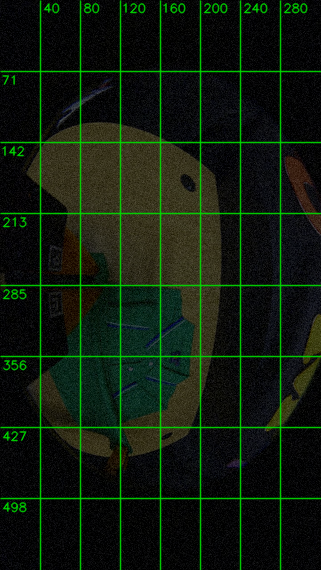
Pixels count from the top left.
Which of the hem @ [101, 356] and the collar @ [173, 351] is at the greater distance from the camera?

The collar

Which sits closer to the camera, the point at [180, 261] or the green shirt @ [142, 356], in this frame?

The green shirt @ [142, 356]

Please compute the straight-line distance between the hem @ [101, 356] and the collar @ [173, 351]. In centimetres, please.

Approximately 17.2 centimeters

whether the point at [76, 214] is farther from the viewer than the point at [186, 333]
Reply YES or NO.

NO

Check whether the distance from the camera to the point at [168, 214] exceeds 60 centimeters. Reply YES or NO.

NO

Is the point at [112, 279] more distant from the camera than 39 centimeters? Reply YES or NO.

NO

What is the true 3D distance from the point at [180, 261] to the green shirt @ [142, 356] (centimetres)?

Approximately 20.6 centimeters

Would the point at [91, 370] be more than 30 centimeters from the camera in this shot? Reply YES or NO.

NO

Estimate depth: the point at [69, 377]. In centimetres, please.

Approximately 15.7 centimeters

